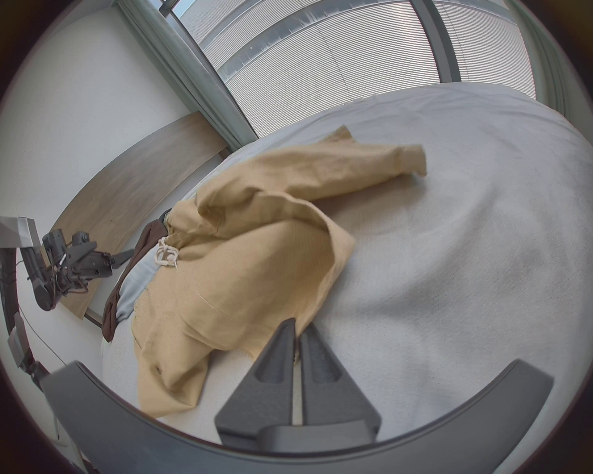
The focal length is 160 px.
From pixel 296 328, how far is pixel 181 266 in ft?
0.704

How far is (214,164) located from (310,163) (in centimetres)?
125.8

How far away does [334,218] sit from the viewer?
0.432ft

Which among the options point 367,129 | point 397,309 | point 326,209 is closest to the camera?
point 397,309

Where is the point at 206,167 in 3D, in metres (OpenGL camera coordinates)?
(-0.648, 0.506, -1.010)

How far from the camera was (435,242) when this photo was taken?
0.076 meters

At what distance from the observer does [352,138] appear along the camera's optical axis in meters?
0.227

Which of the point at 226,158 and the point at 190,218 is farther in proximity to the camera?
the point at 226,158

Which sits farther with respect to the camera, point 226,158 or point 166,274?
point 226,158

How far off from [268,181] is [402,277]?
0.325 ft

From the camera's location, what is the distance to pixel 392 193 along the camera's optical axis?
0.379ft

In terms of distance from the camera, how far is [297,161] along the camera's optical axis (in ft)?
0.336

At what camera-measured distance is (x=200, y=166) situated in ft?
3.112

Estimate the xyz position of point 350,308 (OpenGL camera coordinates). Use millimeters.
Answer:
(31, -40, -83)

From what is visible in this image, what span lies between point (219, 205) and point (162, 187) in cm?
101.5

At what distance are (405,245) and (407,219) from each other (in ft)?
0.070

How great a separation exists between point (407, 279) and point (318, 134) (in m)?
0.381

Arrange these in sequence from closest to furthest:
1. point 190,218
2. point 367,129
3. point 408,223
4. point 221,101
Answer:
point 408,223, point 190,218, point 367,129, point 221,101

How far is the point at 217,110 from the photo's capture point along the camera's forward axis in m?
0.883

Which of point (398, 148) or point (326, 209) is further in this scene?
point (326, 209)

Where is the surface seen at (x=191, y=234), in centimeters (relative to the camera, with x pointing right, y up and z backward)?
(-16.4, 0.4, -22.6)

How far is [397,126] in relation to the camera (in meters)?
0.202

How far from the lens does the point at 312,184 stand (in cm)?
9.9
